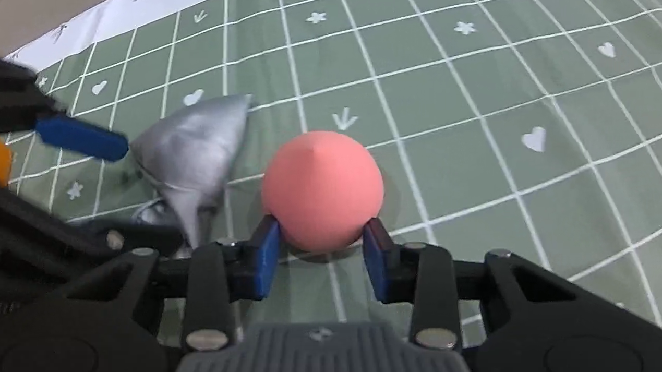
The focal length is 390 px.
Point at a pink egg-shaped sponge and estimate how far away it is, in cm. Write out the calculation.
Position in the image: (322, 184)
Endpoints: (289, 141), (357, 238)
Apparent size = √((357 - 289)² + (238 - 141)²) = 118 px
Real size ≈ 4.4 cm
Depth = focal length × real size / apparent size = 390 × 4.4 / 118 = 14.5 cm
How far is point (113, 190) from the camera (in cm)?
21.1
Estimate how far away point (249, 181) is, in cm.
19.7
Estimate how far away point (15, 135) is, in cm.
27.0
